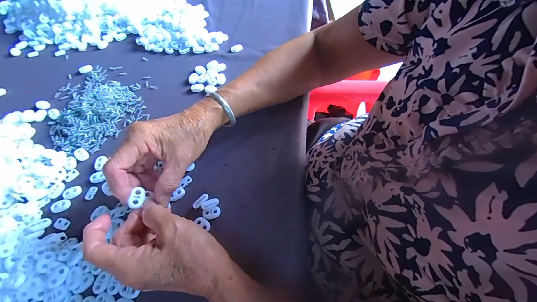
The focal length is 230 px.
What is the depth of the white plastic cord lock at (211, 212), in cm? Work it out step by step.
Endpoints: (202, 215), (220, 210)
Physical span: about 2.4 cm
Apparent span = sqrt((220 - 202)^2 + (215 - 210)^2) = 19 px
Depth = focal length * physical span / apparent span = 230 * 2.4 / 19 = 29.1 cm
